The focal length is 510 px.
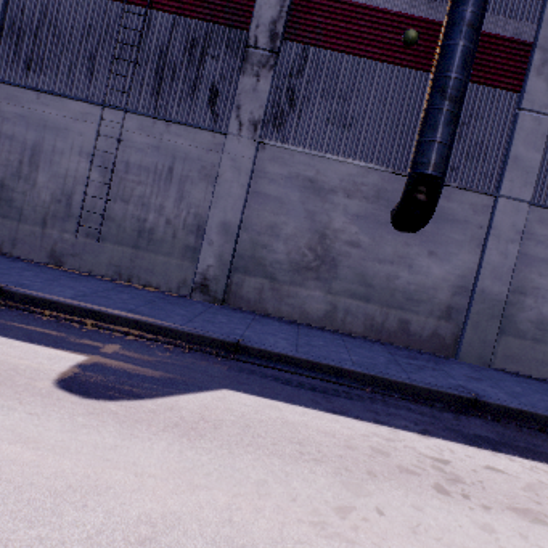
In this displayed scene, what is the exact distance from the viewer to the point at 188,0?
14.9 m

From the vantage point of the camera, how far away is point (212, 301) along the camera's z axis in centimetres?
1511

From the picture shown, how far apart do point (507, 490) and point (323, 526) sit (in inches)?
125

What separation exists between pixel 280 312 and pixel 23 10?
37.9 feet

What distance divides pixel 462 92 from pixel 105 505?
40.5 ft

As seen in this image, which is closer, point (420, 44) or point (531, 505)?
point (531, 505)

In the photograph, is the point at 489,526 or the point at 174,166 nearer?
the point at 489,526

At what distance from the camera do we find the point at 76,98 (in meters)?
15.0

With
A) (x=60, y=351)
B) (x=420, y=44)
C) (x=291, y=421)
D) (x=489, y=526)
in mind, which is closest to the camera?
(x=489, y=526)

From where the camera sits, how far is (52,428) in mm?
5628

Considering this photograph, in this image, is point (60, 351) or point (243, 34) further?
point (243, 34)

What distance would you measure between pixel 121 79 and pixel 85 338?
29.3 ft

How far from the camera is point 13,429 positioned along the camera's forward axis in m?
5.41

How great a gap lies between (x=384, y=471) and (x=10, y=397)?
15.0 ft

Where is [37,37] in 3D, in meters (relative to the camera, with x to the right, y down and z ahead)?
(-6.85, -6.88, 15.18)

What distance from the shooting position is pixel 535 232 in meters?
14.7

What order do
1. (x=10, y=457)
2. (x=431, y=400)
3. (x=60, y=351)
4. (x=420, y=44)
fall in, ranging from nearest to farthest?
1. (x=10, y=457)
2. (x=60, y=351)
3. (x=431, y=400)
4. (x=420, y=44)

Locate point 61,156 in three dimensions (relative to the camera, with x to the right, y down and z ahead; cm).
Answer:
(-620, -345, 1534)

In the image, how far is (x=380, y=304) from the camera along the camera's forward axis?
15044mm

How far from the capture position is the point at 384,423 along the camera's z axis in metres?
8.30

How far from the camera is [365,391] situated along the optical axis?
1007 centimetres

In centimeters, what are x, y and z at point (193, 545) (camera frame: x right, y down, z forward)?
(-63, 215, 413)

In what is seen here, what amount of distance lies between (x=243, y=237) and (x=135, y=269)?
10.9 ft
